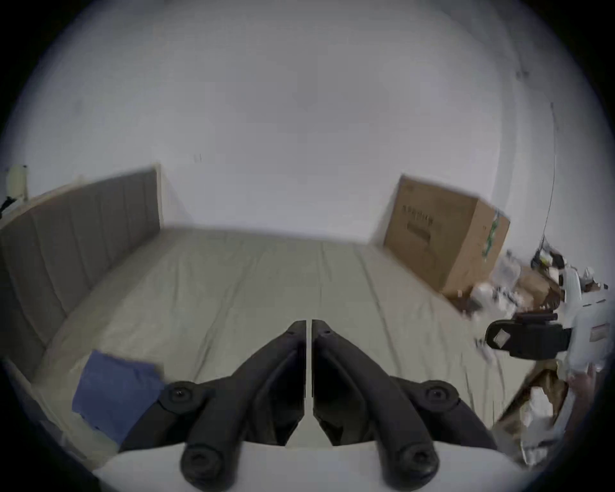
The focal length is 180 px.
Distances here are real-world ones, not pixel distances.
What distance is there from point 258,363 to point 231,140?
1078 millimetres

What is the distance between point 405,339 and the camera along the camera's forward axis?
48.2 centimetres

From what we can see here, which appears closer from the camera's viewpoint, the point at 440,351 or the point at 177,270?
the point at 440,351

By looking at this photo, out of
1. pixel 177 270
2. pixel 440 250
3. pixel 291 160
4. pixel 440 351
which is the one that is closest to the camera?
pixel 440 351

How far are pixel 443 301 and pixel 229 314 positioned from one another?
92.9 cm

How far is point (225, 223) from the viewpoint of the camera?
1.02 metres

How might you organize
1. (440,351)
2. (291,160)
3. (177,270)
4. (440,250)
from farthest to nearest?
1. (291,160)
2. (440,250)
3. (177,270)
4. (440,351)

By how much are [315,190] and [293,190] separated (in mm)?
129

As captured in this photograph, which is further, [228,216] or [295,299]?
[228,216]

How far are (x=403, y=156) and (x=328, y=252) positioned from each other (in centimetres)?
79.7

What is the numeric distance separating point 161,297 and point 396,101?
61.59 inches

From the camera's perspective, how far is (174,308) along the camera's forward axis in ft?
1.45

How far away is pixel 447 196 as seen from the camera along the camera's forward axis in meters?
0.70

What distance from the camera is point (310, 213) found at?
106.9cm

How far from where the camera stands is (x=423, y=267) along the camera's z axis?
84.3cm

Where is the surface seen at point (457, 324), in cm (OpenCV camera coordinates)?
(62.7, 32.6, 55.1)

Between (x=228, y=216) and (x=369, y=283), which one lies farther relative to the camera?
(x=228, y=216)

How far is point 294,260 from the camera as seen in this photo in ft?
2.90

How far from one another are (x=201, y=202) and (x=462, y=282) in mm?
1504

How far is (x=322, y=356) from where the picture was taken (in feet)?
0.25

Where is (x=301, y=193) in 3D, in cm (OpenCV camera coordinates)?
(-3.9, -30.6, 101.6)

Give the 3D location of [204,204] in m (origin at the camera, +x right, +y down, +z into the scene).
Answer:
(-0.614, -0.252, 0.955)

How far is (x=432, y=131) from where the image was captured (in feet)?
3.04
